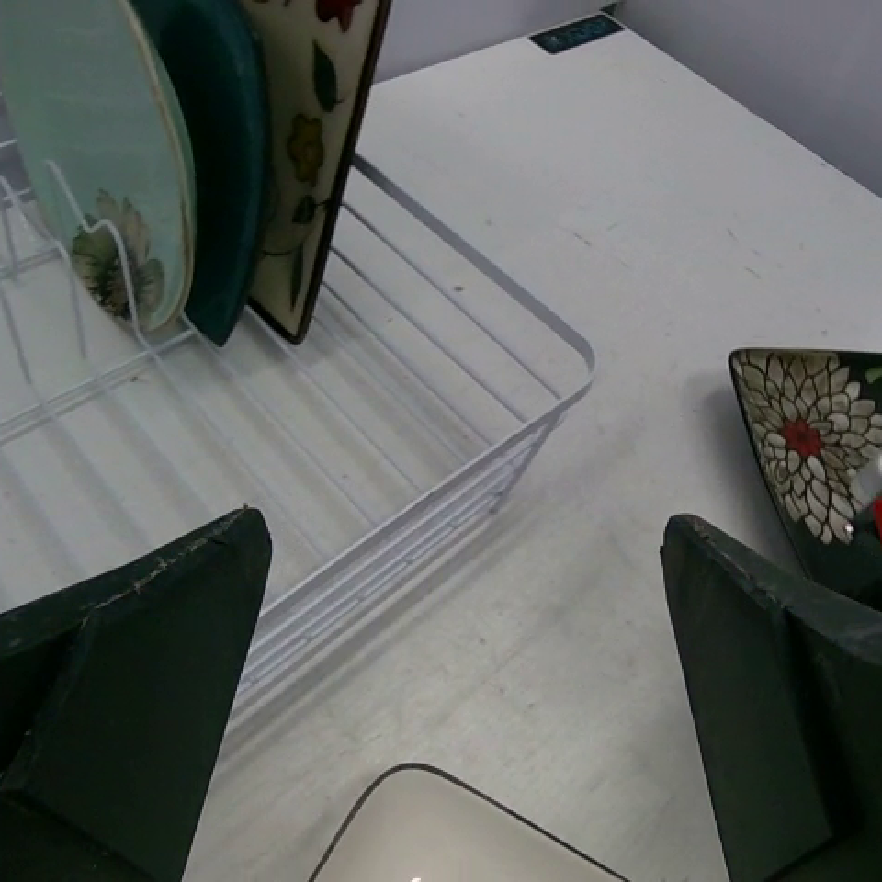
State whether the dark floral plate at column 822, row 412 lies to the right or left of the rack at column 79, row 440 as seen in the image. Right.
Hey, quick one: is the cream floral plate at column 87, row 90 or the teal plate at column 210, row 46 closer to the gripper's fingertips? The teal plate.
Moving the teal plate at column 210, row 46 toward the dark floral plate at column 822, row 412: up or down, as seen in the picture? Down.
